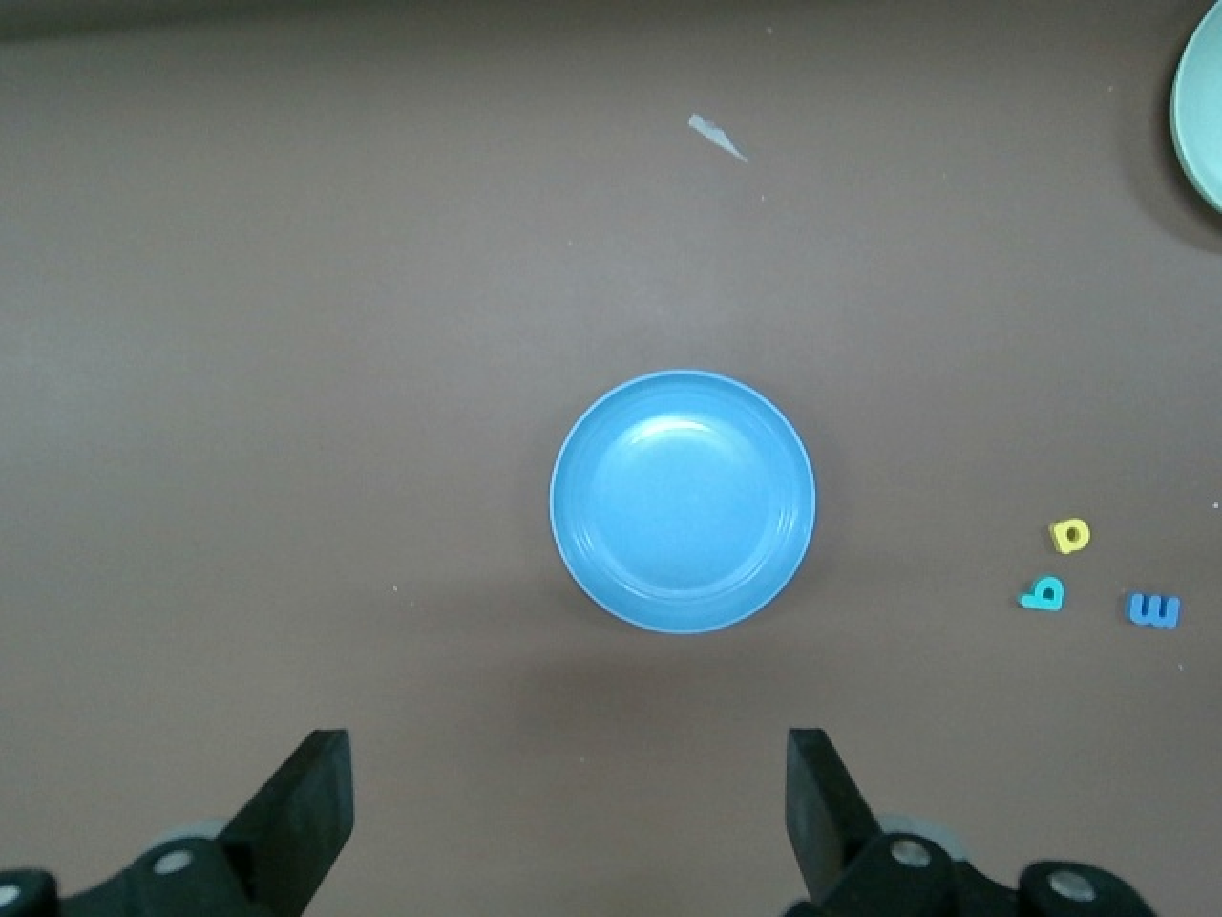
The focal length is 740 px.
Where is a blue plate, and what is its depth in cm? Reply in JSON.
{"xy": [680, 478], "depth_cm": 57.0}
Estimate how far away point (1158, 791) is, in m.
0.58
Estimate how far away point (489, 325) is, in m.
0.57
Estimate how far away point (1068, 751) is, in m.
0.58
